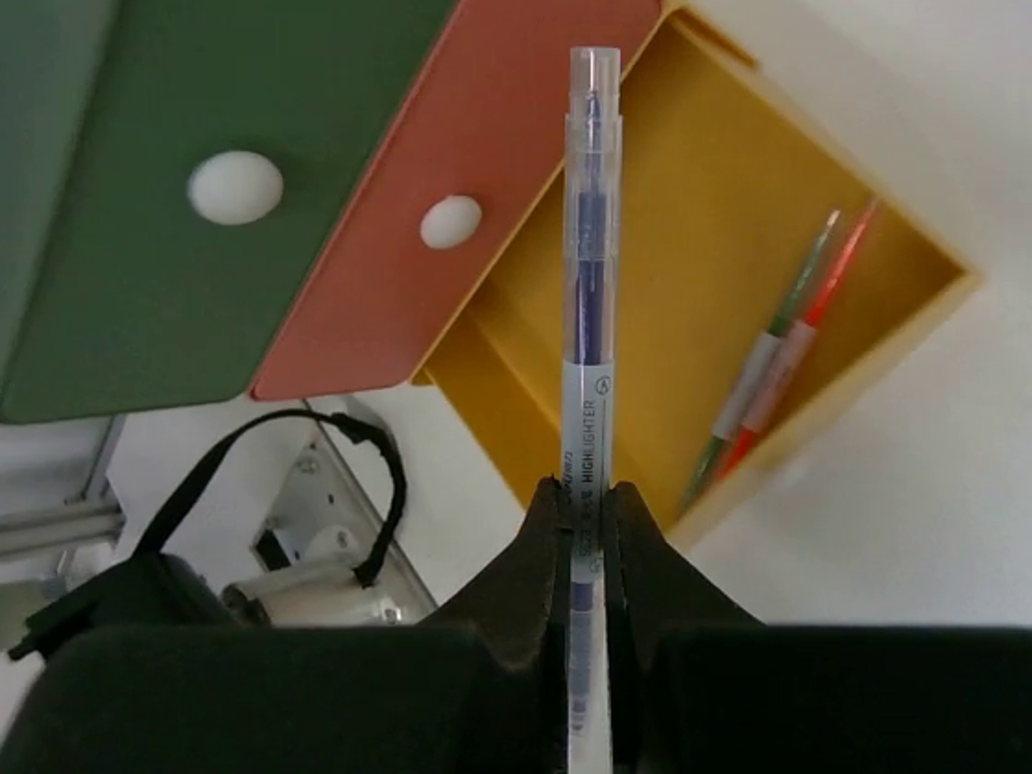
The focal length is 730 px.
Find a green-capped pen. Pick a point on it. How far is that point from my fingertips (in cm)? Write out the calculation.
Where the fingertips would meet: pixel (590, 495), depth ≈ 14.9 cm
Green-capped pen: pixel (761, 353), depth ≈ 29.6 cm
Forward = object depth − fingertip depth = 29.6 − 14.9 = 14.7 cm
Right of the fingertips ≈ 6.7 cm
Down from the fingertips ≈ -3.6 cm
Distance = √(forward² + right² + down²) = √(14.7² + 6.7² + (-3.6)²) = 16.6 cm
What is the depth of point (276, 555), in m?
0.501
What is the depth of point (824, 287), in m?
0.281
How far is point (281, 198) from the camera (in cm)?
19.4
